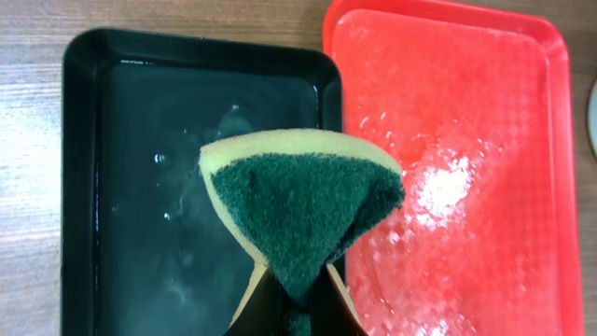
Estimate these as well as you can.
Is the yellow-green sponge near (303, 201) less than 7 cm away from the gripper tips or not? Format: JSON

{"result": true}

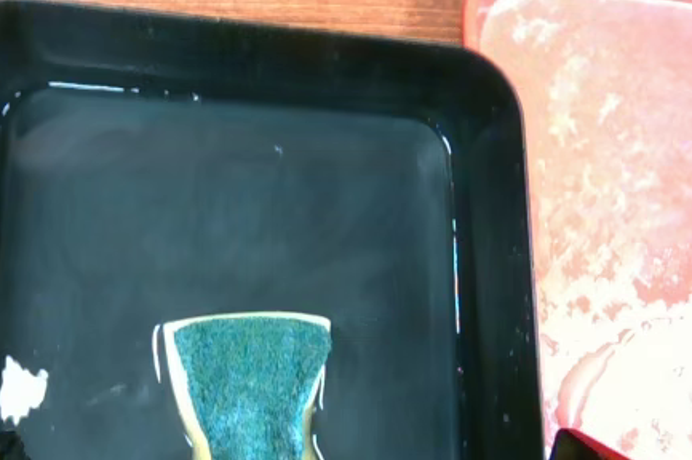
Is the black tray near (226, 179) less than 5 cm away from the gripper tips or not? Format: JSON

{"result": false}

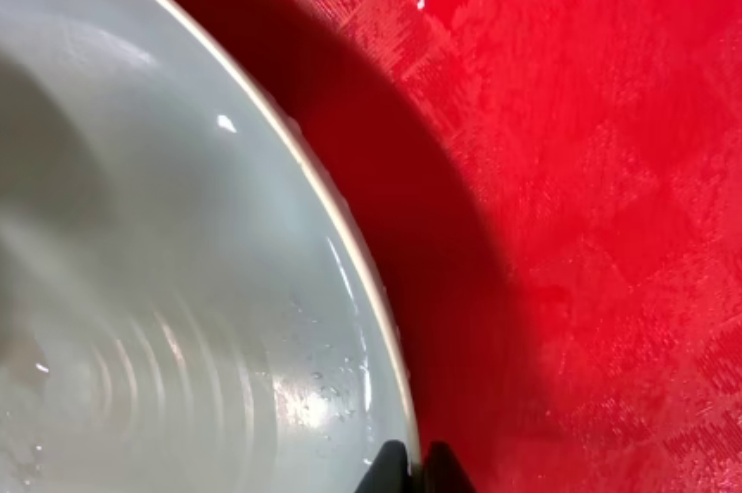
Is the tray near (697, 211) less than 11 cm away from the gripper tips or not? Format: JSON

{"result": true}

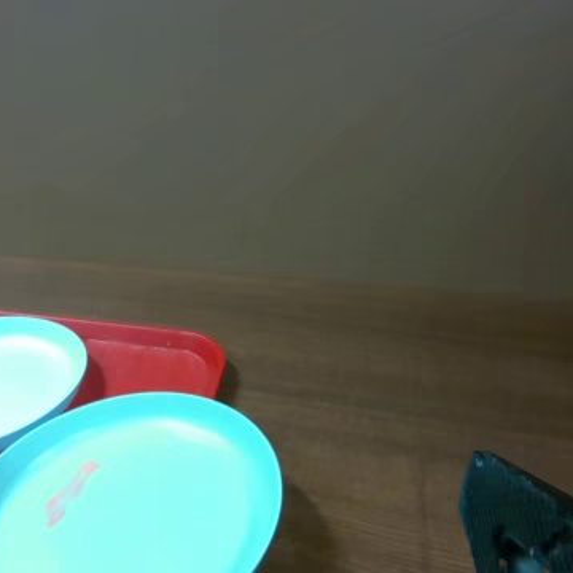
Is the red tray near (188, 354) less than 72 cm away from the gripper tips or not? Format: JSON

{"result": true}

